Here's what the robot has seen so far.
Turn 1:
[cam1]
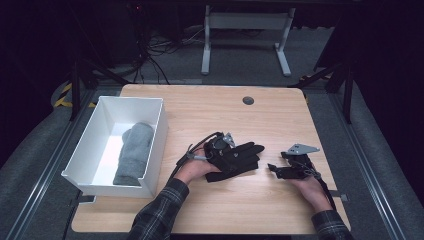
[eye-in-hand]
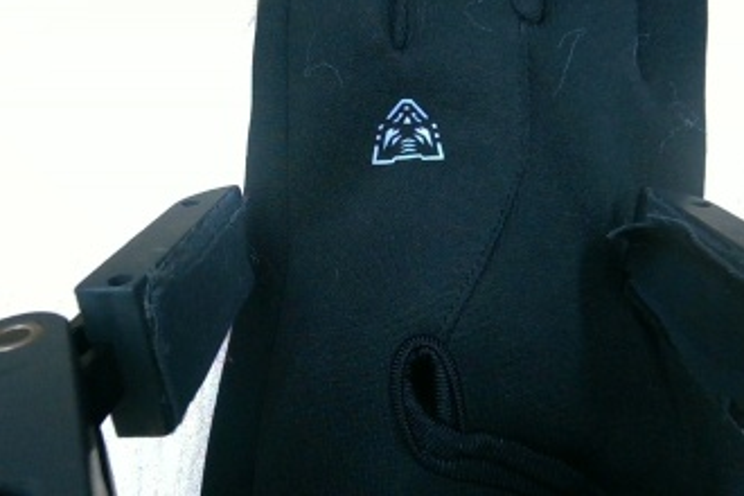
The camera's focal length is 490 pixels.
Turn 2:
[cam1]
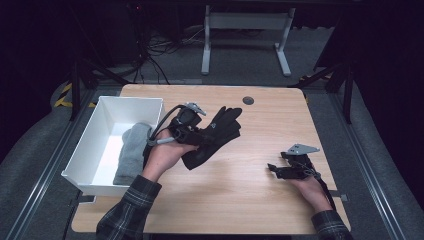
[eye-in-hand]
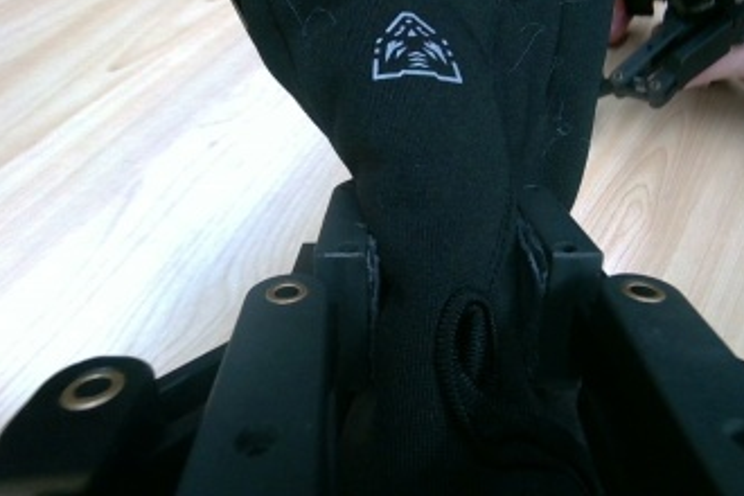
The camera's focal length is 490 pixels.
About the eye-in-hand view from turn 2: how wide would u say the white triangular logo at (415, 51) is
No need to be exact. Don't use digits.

fifteen millimetres

